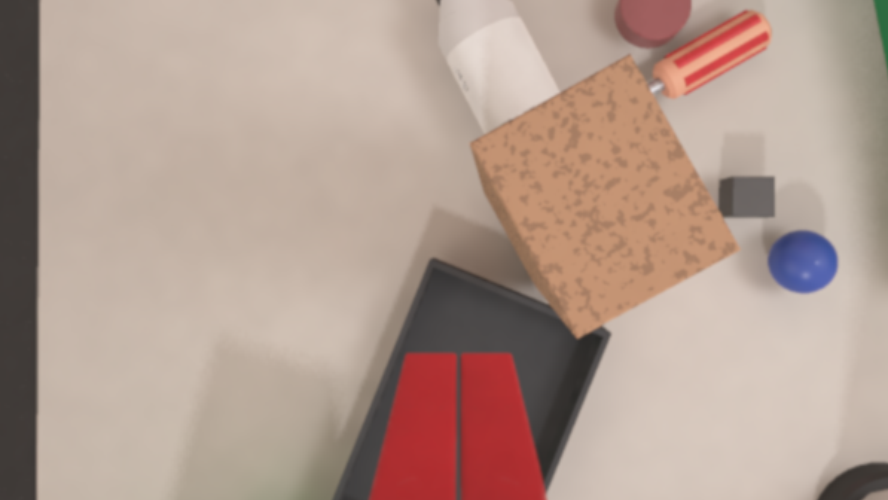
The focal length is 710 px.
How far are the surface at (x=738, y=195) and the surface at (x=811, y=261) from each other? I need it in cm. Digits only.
6

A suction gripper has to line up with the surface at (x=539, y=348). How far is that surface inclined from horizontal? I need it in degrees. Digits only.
0

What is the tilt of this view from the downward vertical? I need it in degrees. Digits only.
4

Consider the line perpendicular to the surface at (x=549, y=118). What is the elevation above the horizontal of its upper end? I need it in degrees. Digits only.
90

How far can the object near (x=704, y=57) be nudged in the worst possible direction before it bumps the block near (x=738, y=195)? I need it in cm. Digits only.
6

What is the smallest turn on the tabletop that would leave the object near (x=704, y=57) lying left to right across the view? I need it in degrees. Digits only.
30

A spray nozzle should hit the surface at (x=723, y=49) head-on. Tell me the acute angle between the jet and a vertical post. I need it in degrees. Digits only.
8

